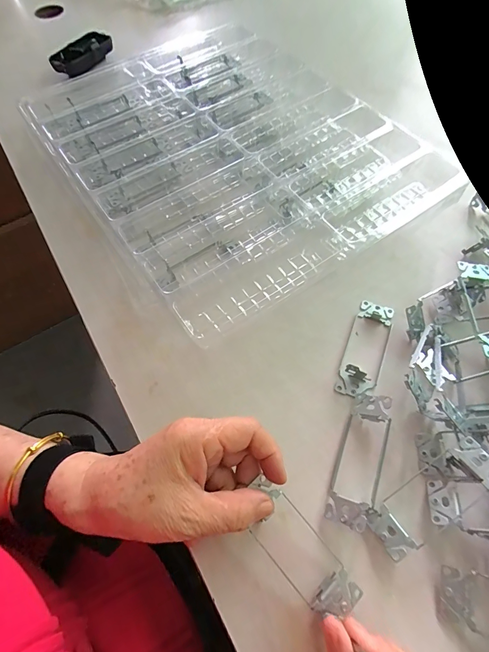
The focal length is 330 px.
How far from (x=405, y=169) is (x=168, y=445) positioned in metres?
0.388

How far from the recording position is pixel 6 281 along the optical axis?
944 millimetres

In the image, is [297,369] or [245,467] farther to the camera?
[297,369]

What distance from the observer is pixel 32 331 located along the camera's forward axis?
1116mm

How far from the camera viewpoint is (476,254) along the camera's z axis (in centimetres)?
36.5

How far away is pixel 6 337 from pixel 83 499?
1102mm

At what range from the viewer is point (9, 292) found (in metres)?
0.979

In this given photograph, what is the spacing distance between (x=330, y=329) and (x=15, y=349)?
113.8cm

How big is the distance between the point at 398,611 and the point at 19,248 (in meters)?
1.039

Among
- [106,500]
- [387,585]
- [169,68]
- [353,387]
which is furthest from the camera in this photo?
[169,68]

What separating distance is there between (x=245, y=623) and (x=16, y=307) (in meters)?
1.102

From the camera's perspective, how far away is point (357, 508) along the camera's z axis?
245 millimetres

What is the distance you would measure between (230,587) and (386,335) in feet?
0.840

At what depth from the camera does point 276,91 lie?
1.454 ft

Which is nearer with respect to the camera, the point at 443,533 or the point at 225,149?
the point at 443,533

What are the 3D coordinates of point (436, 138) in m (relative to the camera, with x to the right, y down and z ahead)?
(0.271, -0.265, 0.461)

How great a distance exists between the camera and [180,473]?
214mm

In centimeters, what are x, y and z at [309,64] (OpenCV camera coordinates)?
(8.6, -34.4, 43.0)

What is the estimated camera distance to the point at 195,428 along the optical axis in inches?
8.84

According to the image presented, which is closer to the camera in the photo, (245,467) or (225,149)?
(245,467)

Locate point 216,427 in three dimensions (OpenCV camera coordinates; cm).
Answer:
(-1.9, 7.1, 22.8)

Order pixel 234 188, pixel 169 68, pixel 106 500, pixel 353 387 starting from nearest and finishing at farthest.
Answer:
pixel 106 500, pixel 353 387, pixel 234 188, pixel 169 68

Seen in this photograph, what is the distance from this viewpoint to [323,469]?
0.898 feet
